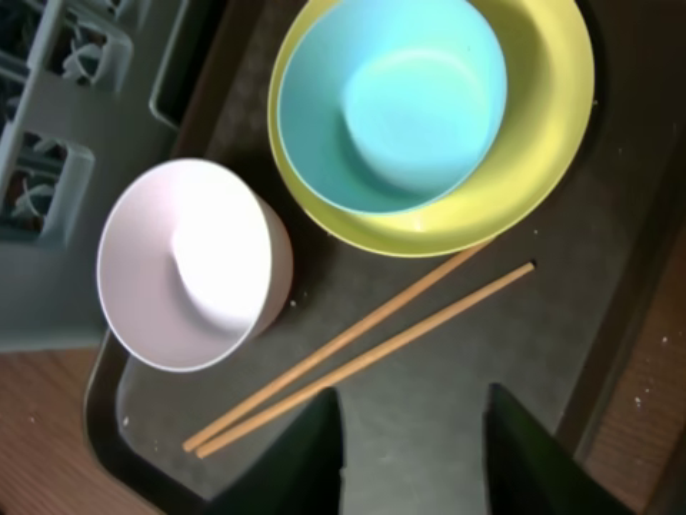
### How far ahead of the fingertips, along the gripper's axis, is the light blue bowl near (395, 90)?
about 8.6 in

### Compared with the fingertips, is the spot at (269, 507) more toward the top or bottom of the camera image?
bottom

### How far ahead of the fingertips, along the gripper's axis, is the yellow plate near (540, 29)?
about 8.0 in

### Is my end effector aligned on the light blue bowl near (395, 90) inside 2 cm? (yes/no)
no

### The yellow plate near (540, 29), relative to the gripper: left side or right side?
right

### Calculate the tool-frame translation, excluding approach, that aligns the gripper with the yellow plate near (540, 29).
2.8 in to the right, then 3.1 in up

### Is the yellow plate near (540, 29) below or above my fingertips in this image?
above

